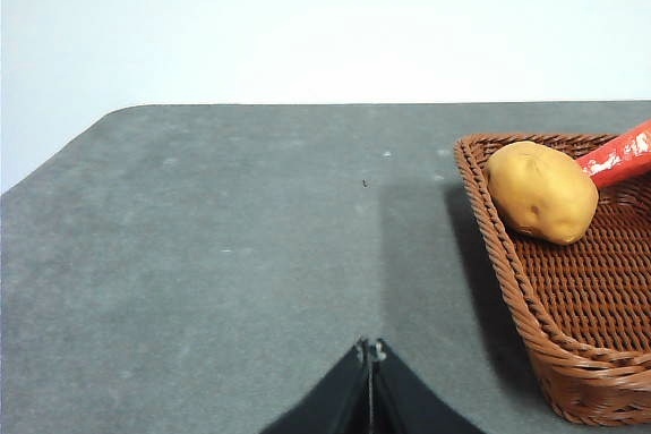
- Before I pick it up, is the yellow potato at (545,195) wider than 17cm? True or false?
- False
